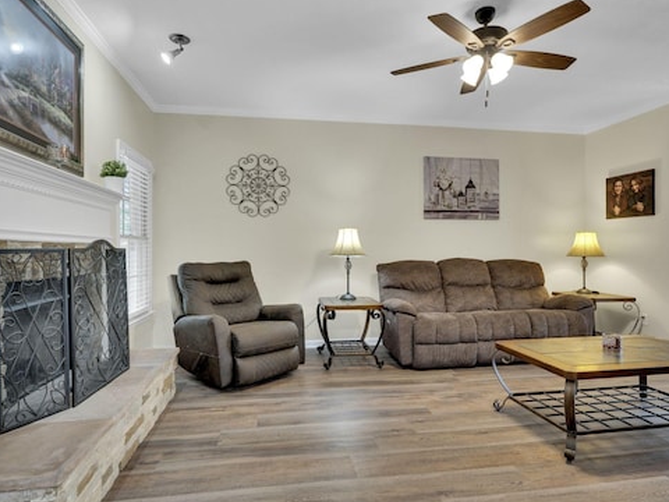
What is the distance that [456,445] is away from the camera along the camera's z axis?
7.63 feet

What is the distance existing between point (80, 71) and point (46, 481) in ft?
8.05

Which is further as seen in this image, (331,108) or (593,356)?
(331,108)

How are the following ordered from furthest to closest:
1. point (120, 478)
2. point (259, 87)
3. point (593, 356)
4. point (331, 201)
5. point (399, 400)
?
1. point (331, 201)
2. point (259, 87)
3. point (399, 400)
4. point (593, 356)
5. point (120, 478)

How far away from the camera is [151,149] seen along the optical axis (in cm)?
429

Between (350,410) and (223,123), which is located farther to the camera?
(223,123)

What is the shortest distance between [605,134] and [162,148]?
17.1 ft

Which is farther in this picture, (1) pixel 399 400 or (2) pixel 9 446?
(1) pixel 399 400

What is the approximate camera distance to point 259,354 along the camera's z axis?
3.41 meters

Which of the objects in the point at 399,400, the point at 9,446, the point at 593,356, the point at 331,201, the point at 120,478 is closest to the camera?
the point at 9,446

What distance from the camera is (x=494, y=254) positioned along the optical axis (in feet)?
16.5

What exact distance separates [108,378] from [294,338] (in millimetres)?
1566

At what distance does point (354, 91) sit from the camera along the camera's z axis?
3982 millimetres

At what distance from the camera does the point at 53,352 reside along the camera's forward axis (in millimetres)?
1980

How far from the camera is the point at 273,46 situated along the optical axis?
3.10 meters

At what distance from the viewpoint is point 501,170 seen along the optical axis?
505 cm

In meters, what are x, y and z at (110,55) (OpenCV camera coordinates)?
(-1.74, -1.53, 3.20)

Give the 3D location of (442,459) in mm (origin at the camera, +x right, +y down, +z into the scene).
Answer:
(574, 1101, 2176)

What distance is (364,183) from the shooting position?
15.7 feet

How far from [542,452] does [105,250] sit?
285 cm

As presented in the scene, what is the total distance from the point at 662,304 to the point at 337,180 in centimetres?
366

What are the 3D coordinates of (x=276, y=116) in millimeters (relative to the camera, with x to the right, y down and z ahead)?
(-648, -1520, 4600)

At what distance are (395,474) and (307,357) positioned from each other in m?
2.35
